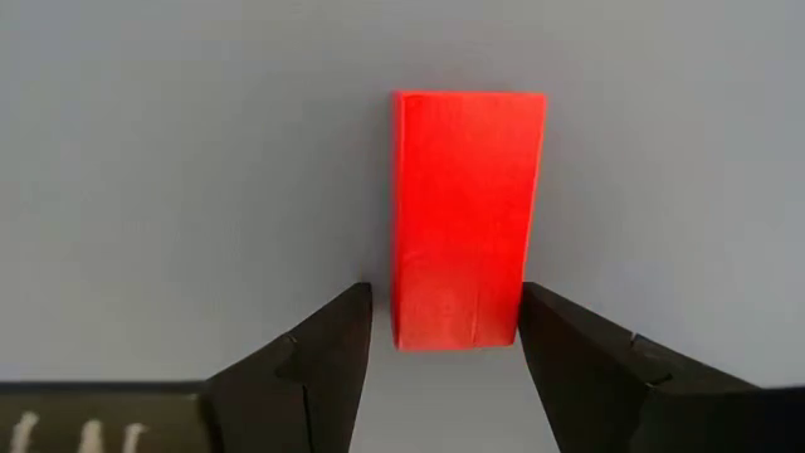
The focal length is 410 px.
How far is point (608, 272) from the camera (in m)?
0.12
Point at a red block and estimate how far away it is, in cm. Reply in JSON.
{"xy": [468, 132], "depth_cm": 8.6}
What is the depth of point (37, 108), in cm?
9.0
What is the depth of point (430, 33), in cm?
9.2
